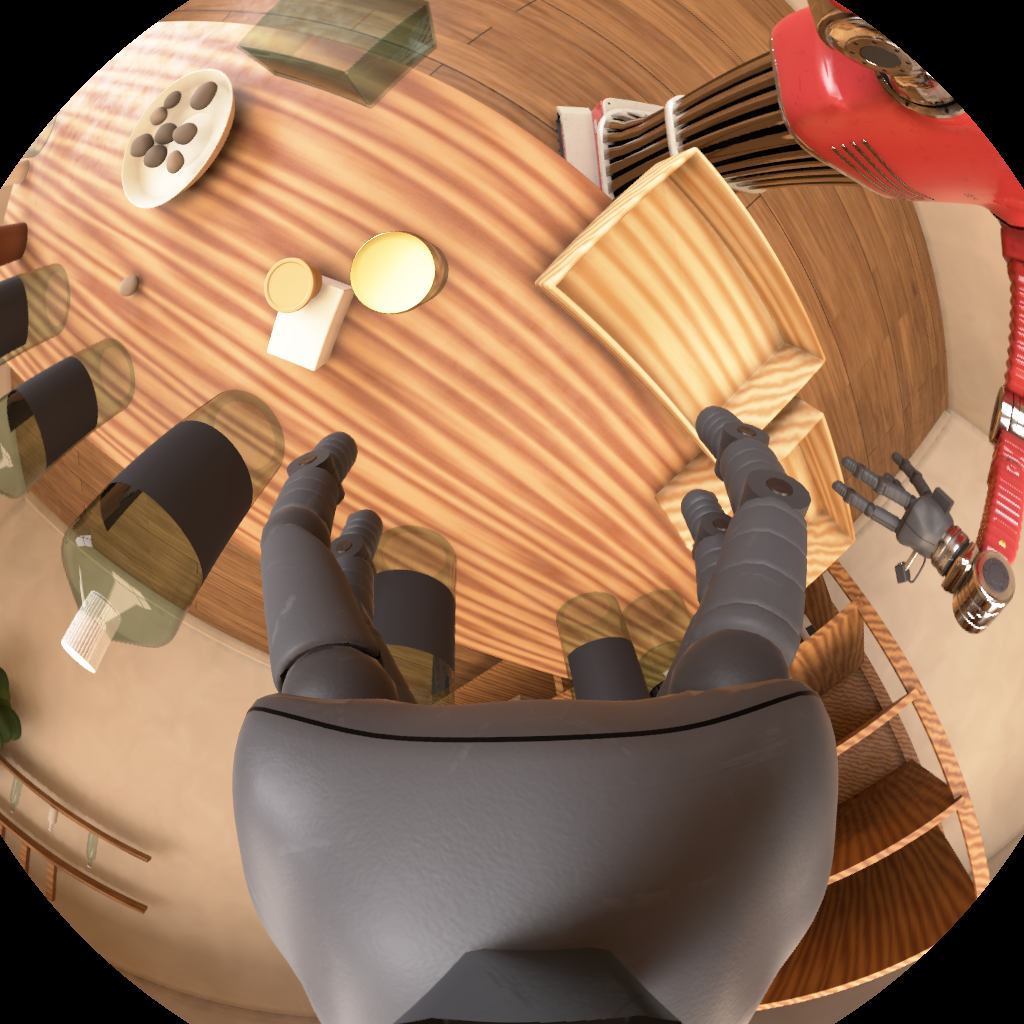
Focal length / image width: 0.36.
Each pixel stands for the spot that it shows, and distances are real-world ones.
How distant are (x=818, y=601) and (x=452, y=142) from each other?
2.375m

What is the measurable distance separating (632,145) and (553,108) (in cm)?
50.4

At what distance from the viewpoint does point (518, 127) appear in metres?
0.309

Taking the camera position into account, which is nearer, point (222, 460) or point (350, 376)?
point (222, 460)

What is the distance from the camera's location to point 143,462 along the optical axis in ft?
0.956

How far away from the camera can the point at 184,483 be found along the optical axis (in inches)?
12.80

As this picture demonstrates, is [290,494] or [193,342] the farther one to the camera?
[193,342]

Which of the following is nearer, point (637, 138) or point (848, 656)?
point (637, 138)

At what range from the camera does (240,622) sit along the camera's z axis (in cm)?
211.9

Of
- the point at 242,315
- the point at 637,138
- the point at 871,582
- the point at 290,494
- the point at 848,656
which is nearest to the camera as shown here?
the point at 290,494

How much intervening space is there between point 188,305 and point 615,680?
3.644 ft

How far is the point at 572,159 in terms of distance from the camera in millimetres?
737

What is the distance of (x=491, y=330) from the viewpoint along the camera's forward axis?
1.671ft

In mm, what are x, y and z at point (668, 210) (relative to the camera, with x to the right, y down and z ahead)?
(240, -462, 387)

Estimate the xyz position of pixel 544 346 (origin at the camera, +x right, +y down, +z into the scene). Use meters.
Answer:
(0.051, -0.260, 0.532)

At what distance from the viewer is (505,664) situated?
2.187m

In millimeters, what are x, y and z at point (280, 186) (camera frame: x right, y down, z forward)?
(-349, -491, 310)

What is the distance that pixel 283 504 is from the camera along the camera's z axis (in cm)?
8.2

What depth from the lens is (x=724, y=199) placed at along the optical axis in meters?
0.307

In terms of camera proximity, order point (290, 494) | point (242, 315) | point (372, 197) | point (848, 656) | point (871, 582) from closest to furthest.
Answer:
point (290, 494) < point (372, 197) < point (242, 315) < point (848, 656) < point (871, 582)

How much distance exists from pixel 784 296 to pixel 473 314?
50.6cm

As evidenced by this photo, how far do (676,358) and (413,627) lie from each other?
0.620 meters

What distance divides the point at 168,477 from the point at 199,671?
113.76 inches
